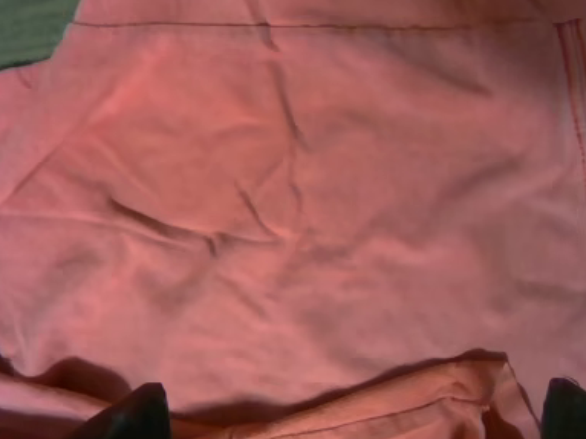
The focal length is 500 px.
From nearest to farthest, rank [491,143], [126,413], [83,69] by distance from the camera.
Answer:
1. [126,413]
2. [491,143]
3. [83,69]

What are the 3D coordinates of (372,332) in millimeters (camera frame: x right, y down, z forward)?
(36, 51, 222)

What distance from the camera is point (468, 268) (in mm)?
205

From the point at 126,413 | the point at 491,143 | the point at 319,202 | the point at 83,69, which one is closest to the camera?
the point at 126,413

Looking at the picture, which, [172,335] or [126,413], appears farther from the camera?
[172,335]

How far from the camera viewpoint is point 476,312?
0.21 metres

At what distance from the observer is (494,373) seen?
0.21 m

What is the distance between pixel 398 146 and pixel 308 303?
8.2 centimetres

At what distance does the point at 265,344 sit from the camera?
237 millimetres

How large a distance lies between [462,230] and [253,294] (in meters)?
0.10

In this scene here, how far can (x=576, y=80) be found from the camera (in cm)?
18.3

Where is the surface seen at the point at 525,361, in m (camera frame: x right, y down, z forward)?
(0.101, 0.062, 0.204)

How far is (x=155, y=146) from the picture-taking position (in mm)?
237

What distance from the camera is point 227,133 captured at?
0.743 ft

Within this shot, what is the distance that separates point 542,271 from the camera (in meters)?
0.20

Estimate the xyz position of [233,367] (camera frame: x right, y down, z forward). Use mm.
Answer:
(-28, 72, 244)

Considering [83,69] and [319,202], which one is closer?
[319,202]

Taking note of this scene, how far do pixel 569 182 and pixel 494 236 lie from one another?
0.04m

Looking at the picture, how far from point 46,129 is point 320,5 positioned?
142 mm

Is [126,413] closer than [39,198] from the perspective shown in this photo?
Yes

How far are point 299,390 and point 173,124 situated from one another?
13.7cm

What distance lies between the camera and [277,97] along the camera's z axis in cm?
21.7

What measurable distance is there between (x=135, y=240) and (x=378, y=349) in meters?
0.13
